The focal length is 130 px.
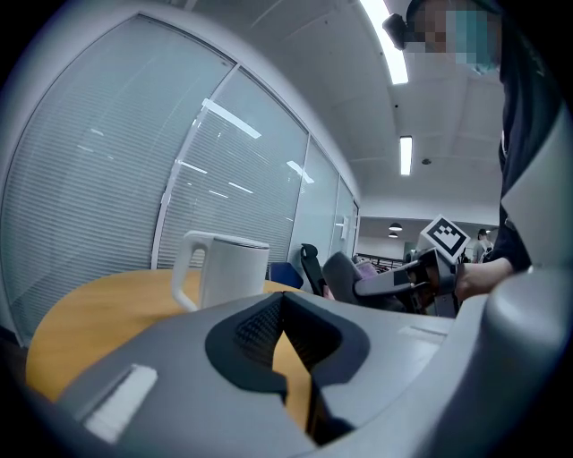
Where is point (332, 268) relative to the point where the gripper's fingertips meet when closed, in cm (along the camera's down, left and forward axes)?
(1.7, -7.2, 11.1)

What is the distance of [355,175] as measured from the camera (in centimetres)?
319.5

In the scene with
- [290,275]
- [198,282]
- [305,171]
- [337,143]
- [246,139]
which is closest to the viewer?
[198,282]

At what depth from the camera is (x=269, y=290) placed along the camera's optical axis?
2.158 ft

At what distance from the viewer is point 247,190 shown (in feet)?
3.08

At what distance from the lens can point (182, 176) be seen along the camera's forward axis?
2.006ft

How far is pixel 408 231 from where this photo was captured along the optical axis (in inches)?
155.82

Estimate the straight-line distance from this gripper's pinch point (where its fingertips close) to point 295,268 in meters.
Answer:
1.37

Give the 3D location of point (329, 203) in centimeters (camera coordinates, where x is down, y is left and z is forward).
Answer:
(-37.6, -67.3, 199.6)

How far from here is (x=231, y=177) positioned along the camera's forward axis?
83.6 centimetres

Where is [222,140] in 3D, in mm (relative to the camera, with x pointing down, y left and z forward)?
(-573, 416, 750)

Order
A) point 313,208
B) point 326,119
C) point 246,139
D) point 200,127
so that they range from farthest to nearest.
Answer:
point 326,119 → point 313,208 → point 246,139 → point 200,127

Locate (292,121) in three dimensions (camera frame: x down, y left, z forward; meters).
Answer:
(-1.148, -0.068, 1.228)

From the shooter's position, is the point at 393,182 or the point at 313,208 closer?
the point at 313,208

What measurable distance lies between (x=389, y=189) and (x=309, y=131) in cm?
344.4

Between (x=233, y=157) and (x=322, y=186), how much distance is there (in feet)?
4.23

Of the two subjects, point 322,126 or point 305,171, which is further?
point 322,126

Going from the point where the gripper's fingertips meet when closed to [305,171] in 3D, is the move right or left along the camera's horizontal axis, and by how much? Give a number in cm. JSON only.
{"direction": "right", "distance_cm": 21.6}

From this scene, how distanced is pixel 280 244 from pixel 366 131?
2.96 m

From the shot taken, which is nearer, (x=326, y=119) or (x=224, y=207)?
(x=224, y=207)

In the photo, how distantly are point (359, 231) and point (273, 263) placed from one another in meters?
3.93

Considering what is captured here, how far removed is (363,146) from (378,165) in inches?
33.51

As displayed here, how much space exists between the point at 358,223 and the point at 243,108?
3776 millimetres

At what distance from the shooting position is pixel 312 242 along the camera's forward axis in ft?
5.40

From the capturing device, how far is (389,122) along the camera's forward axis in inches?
71.37

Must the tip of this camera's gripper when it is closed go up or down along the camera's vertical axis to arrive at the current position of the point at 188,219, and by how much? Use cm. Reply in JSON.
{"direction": "up", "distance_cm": 10.1}

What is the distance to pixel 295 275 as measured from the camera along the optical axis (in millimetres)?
1257
